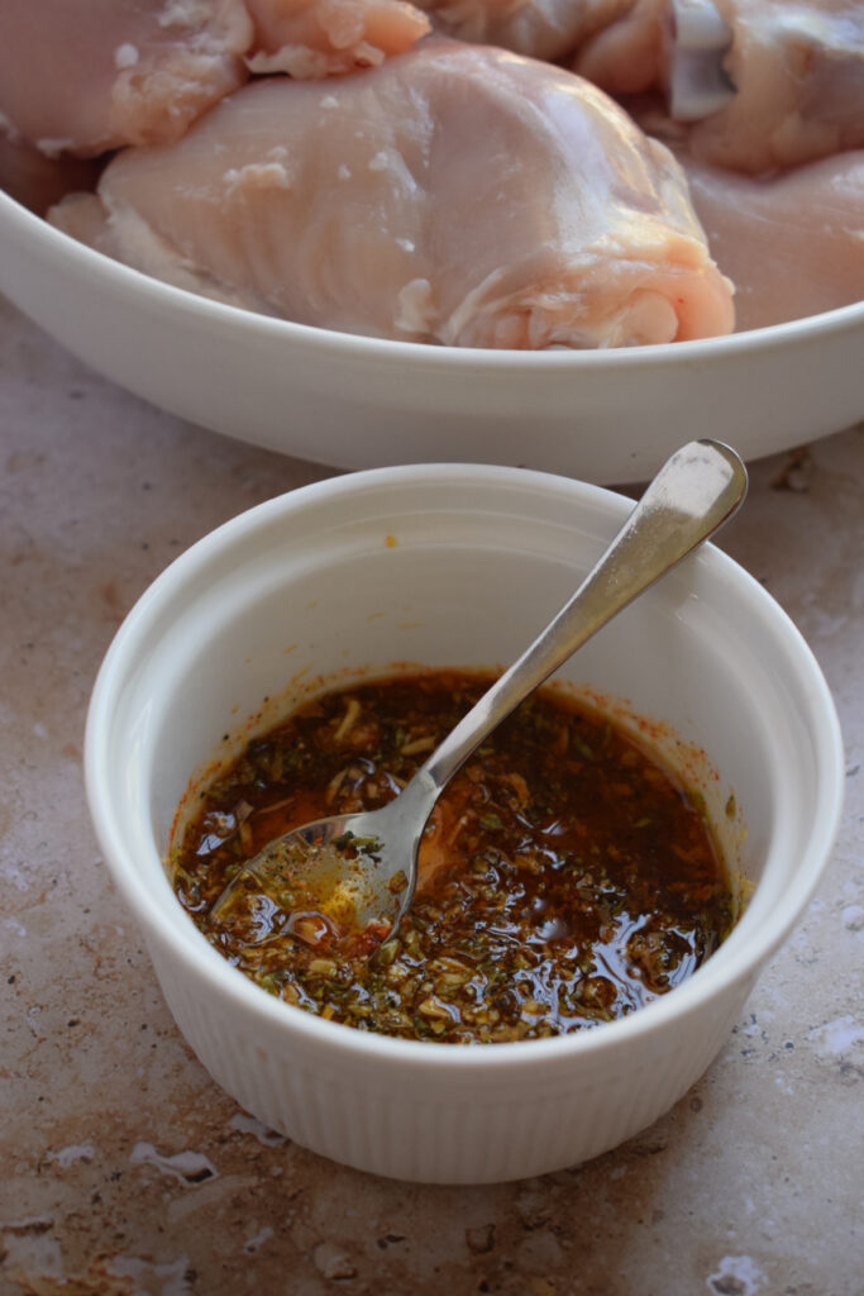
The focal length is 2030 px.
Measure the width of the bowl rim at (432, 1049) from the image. around 92 millimetres
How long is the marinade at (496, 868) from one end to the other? around 77 millimetres
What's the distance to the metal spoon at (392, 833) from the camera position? around 282 millimetres
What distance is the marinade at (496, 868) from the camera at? around 284 millimetres
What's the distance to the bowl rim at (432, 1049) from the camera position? around 237 millimetres
